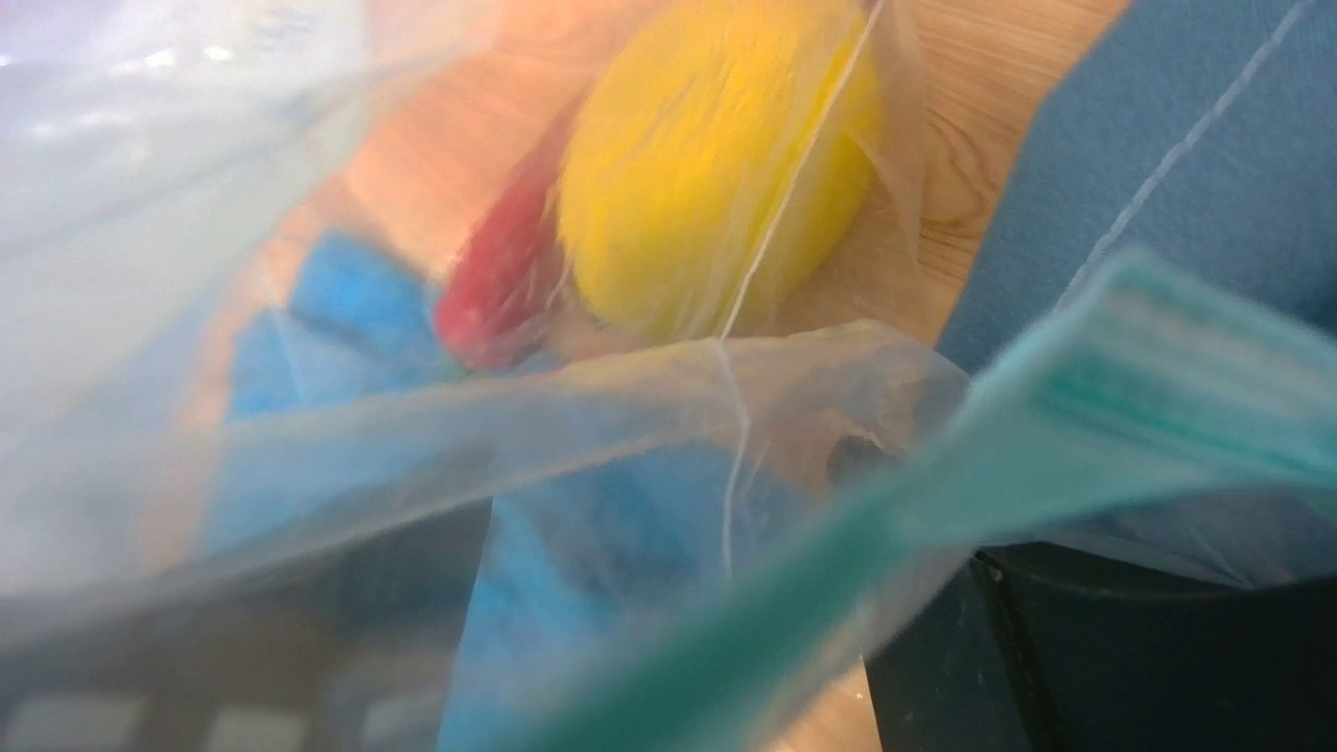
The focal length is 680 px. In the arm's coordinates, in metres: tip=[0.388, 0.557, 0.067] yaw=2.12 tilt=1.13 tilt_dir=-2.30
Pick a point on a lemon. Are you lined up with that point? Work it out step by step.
Lemon: at (714, 165)
Spot straight below the gripper: (739, 458)
Gap right in the picture ≈ 0.019 m, ignoring height (the point only appears left of the landing spot because of the viewpoint)
Gap up in the picture ≈ 0.059 m
Picture right, in the arm's axes = (cos(yaw), sin(yaw)) = (cos(2.12), sin(2.12)) = (-0.522, 0.853)
Picture up, in the arm's axes = (-sin(yaw), cos(yaw)) = (-0.853, -0.522)
Move = gap right · picture right + gap up · picture up = 0.019 · (-0.522, 0.853) + 0.059 · (-0.853, -0.522) = (-0.060, -0.015) m
New position = tip + move = (0.388, 0.557) + (-0.060, -0.015) = (0.328, 0.542) m
Length of the move = √((-0.060)² + (-0.015)²) = 0.062 m
Lined up (within 0.02 m)? 0.062 ≥ 0.02, so no
